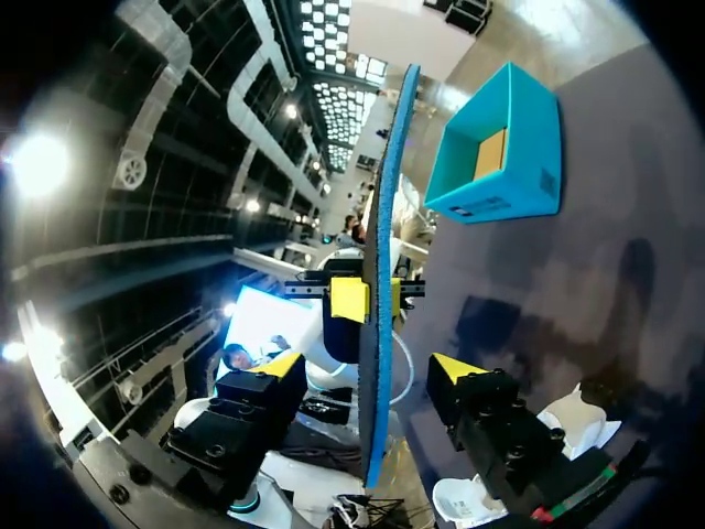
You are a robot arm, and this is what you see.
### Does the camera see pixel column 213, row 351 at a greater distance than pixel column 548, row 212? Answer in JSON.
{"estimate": true}

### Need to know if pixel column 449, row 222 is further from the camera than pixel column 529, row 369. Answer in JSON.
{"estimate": true}

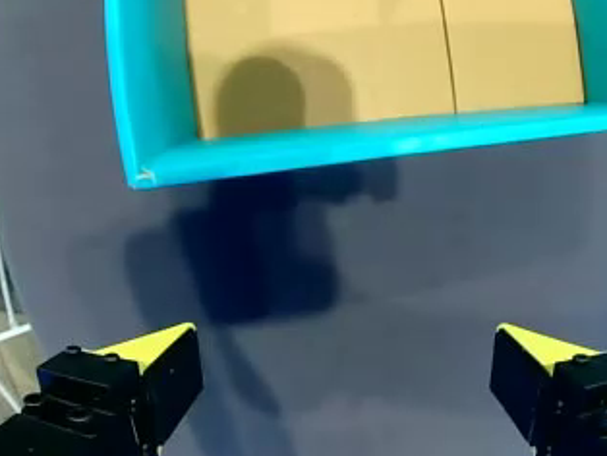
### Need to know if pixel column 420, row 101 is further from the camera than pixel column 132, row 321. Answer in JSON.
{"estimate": false}

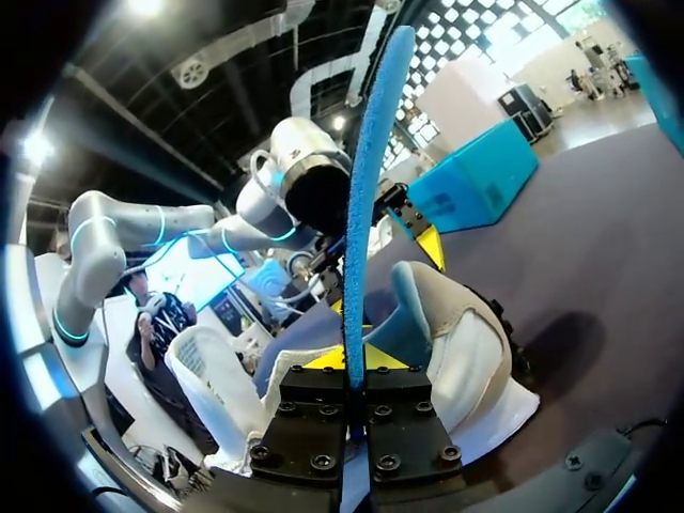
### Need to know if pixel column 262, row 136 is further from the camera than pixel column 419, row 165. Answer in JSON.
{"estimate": false}

